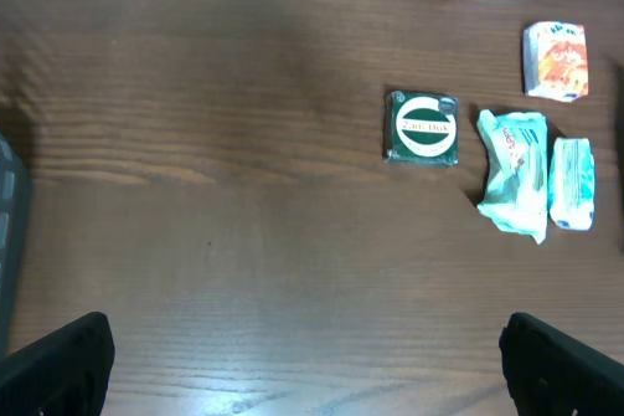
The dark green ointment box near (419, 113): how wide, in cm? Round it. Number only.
7
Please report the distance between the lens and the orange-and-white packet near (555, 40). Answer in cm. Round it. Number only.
39
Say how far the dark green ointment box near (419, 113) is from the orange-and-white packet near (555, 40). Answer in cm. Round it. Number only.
16
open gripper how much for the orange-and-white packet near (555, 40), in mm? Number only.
57
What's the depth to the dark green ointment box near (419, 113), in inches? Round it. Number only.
15
